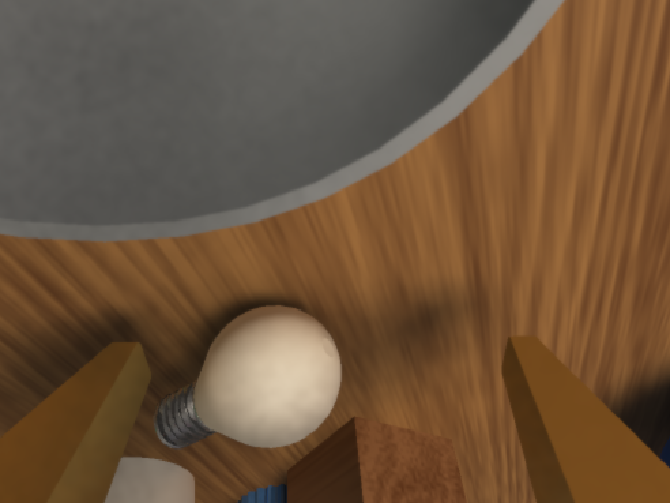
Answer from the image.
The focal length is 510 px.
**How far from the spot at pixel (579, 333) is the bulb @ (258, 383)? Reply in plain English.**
Measured in 3D, the distance from the bulb @ (258, 383) to the spot at pixel (579, 333) is 122 millimetres.

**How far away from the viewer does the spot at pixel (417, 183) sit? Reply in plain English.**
The range from the camera to the spot at pixel (417, 183) is 128 millimetres.

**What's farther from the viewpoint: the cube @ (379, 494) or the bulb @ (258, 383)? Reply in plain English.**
Seen from the camera, of the cube @ (379, 494) and the bulb @ (258, 383) the further one is the cube.

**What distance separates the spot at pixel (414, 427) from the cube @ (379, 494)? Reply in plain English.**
distance from the spot at pixel (414, 427) to the cube @ (379, 494) is roughly 37 millimetres

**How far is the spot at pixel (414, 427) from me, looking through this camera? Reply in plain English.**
The spot at pixel (414, 427) is at a depth of 225 millimetres.

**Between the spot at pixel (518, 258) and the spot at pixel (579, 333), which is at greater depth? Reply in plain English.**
In this photo, of the spot at pixel (518, 258) and the spot at pixel (579, 333), the more distant one is the spot at pixel (579, 333).

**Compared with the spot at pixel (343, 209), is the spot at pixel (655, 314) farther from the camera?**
yes

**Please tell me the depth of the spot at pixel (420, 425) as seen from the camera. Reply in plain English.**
The camera is separated from the spot at pixel (420, 425) by 224 millimetres.

